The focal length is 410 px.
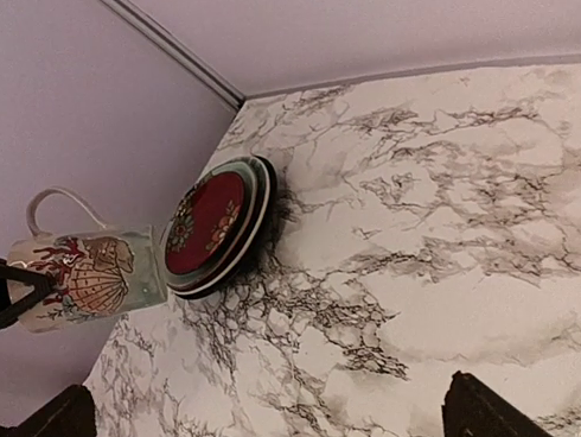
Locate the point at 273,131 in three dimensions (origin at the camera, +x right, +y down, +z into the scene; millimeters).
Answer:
(-27, -139, 641)

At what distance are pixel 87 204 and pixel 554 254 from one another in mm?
716

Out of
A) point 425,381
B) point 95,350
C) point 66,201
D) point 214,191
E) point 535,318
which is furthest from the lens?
point 95,350

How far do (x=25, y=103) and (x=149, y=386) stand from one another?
1.726ft

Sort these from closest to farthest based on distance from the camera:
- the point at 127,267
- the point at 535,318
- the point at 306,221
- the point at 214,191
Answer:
the point at 535,318 → the point at 127,267 → the point at 306,221 → the point at 214,191

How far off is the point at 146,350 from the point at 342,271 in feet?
1.147

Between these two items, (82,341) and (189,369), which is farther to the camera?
(82,341)

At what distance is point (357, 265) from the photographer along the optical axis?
0.387 meters

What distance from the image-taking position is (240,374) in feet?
1.360

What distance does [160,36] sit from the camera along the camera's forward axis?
2.368 feet

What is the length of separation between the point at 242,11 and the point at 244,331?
45.3cm

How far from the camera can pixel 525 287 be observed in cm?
26.2

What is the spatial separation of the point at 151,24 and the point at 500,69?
0.636 m

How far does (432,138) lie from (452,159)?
0.138 feet

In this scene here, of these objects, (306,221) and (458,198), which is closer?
(458,198)

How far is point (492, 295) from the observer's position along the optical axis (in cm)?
27.8

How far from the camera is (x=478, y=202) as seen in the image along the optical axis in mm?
326

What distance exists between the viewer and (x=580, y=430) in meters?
0.186

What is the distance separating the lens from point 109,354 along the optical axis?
0.646 metres

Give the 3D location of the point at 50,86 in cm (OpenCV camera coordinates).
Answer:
(-43.4, -23.9, 62.5)

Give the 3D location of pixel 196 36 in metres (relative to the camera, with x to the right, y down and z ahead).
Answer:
(-0.172, -0.337, 0.692)

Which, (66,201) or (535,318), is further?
(66,201)

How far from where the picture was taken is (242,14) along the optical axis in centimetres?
56.9
